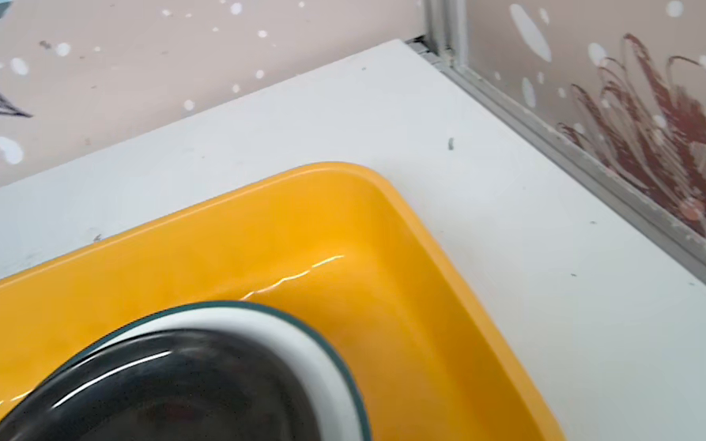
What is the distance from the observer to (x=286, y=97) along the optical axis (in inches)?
21.46

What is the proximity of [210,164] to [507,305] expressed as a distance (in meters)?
0.29

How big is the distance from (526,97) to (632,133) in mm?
141

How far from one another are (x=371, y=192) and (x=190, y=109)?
32.2cm

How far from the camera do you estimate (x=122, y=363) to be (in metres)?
0.28

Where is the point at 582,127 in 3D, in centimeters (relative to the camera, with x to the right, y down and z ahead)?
(20.9, -7.9, 46.3)

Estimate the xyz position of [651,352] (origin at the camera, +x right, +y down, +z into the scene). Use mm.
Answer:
(167, 68, 289)

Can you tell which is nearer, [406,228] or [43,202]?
[406,228]

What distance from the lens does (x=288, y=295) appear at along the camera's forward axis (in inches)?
13.98

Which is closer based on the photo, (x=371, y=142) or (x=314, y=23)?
(x=371, y=142)

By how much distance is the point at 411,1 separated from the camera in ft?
1.95

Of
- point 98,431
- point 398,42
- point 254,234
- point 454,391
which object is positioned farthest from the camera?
point 398,42

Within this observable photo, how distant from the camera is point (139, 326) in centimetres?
29.1

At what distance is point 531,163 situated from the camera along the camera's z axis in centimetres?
41.2

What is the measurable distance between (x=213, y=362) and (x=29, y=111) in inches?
14.76

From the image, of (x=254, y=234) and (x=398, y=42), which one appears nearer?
(x=254, y=234)

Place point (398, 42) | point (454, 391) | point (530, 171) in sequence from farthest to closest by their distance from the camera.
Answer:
point (398, 42)
point (530, 171)
point (454, 391)

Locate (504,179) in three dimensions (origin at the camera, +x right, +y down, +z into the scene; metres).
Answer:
(0.119, -0.030, 0.404)

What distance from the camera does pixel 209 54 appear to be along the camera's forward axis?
0.55 metres

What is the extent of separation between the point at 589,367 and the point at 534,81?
0.30m

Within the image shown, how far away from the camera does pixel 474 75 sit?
60.4 cm

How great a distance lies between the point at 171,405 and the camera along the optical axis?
0.26 metres

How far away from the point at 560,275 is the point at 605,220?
0.06 metres
